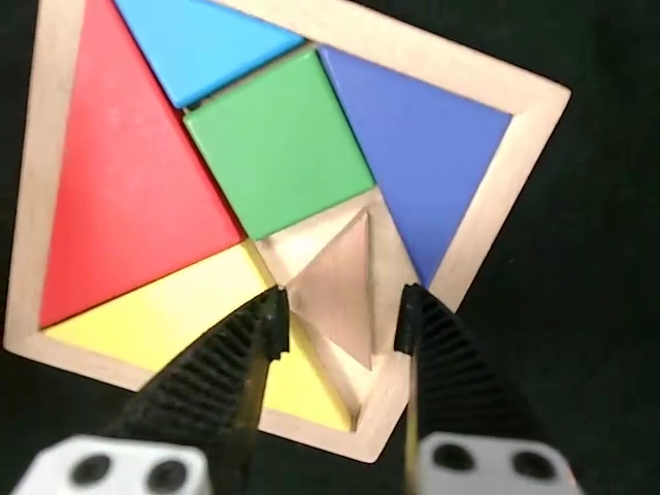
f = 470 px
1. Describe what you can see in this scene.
A wooden puzzle tray holding flat, brightly coloured geometric pieces sits on a dark surface. Two dark gripper fingers reach in from the bottom, on either side of a plain wooden triangle.
2. Could you estimate how far the deep blue triangle seen at <433, 155> is from the camera, in cm?
11.7cm
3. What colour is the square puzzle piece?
The square piece is green.
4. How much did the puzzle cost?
I can't tell the puzzle's price from a photo.
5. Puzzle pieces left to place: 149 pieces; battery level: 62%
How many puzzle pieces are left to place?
There are 149 pieces left to place.
6. Say the depth of the green square seen at <279, 144>. (in cm)
11.5cm
